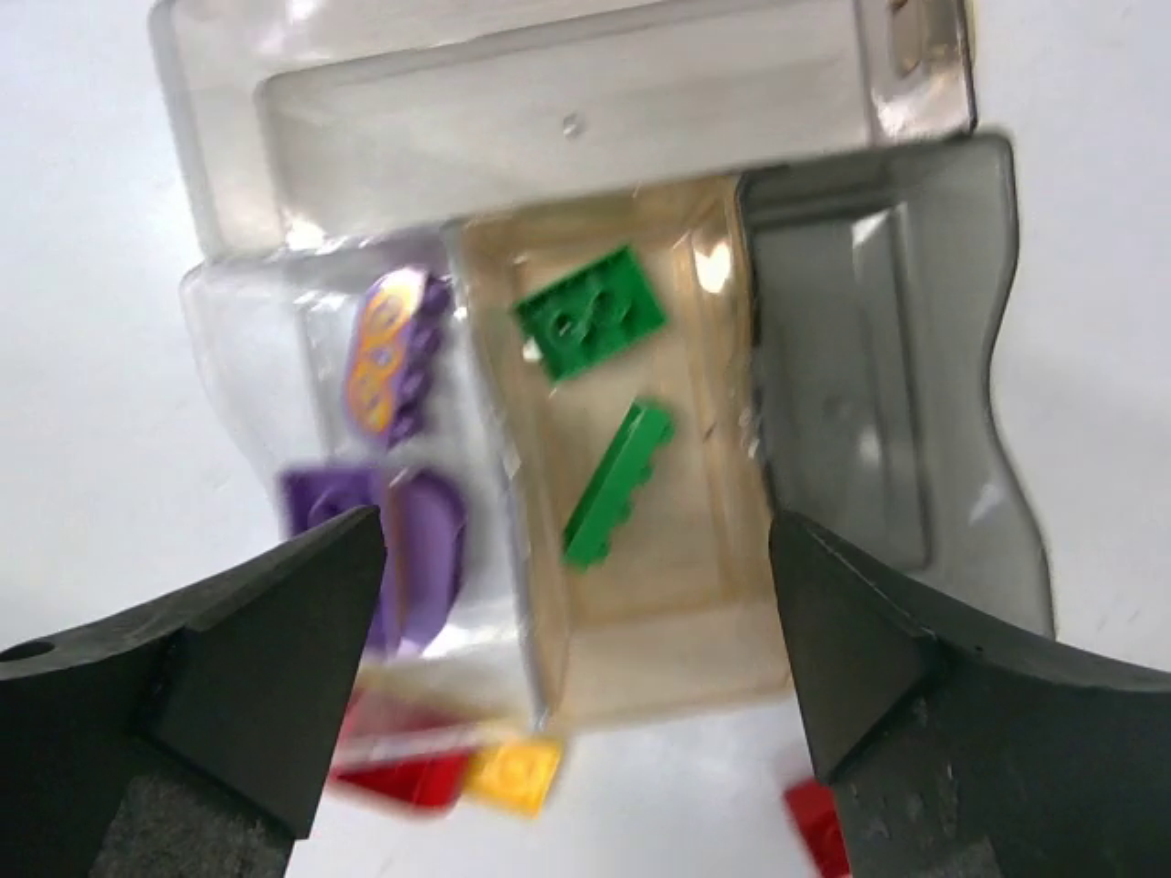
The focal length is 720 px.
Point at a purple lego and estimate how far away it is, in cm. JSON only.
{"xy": [396, 342], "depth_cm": 24.0}
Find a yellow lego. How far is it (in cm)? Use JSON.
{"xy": [509, 776], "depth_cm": 28.7}
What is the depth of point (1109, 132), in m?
0.268
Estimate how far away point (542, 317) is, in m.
0.253
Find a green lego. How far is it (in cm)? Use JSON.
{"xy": [599, 310], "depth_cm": 25.4}
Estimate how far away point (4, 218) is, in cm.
26.6
